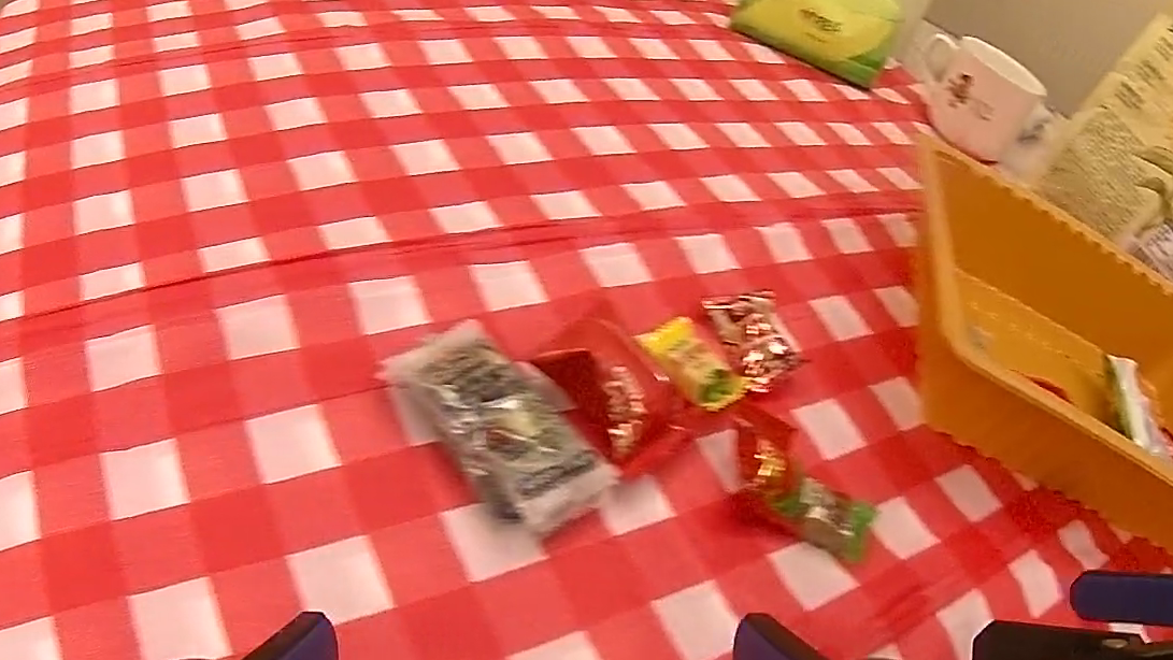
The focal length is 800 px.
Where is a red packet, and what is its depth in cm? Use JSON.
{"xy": [626, 403], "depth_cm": 29.9}
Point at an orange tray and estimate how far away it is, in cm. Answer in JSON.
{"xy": [1027, 296], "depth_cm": 45.9}
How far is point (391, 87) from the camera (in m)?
0.442
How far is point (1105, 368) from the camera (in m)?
0.413
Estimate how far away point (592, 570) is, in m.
0.282
